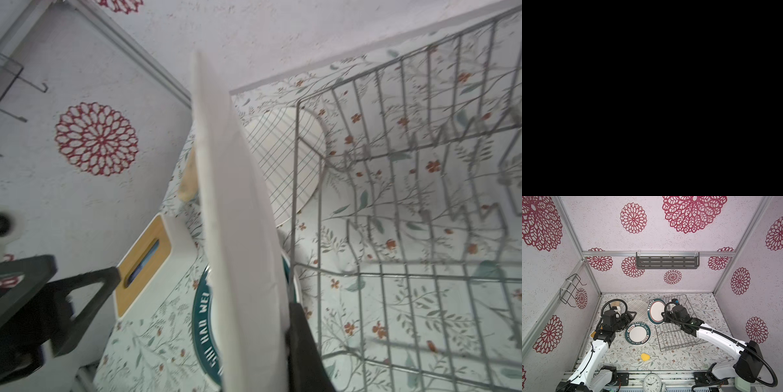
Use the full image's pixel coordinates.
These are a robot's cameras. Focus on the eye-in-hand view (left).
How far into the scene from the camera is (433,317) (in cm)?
21.9

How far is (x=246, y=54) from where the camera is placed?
537 millimetres

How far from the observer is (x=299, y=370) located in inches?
2.38

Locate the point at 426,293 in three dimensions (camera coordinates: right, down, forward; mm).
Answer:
(183, 100, 229)

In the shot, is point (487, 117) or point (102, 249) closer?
point (487, 117)

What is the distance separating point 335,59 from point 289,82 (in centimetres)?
10.7

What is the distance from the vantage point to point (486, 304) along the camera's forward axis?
19.9cm

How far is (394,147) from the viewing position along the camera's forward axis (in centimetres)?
30.3

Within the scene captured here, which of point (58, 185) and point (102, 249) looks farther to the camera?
point (102, 249)

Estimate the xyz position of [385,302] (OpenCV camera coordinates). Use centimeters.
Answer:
(14.7, 11.7, 24.9)

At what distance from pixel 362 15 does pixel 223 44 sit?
31.5 centimetres

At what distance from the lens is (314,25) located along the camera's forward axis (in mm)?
428

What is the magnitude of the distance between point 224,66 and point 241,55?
6.9 cm

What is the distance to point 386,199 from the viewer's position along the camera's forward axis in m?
0.286

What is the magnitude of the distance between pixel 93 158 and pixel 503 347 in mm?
775

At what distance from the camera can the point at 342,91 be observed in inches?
15.55

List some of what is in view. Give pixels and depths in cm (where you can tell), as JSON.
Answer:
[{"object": "held plate", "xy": [239, 237]}, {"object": "flat plate", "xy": [204, 326], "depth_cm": 36.7}]

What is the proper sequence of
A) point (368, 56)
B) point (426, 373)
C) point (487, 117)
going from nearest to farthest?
point (426, 373) → point (487, 117) → point (368, 56)
